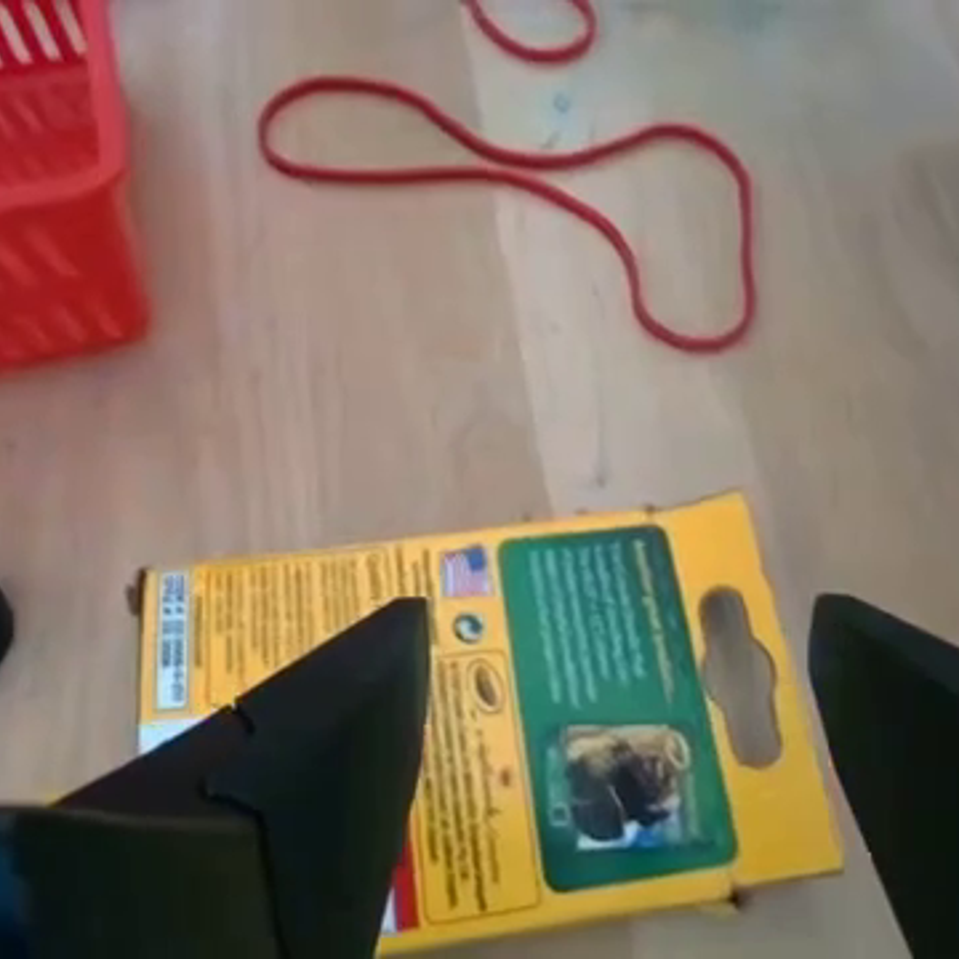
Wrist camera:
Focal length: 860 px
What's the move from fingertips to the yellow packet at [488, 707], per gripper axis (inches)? Left 0.7 inches, down 1.5 inches, forward 1.4 inches
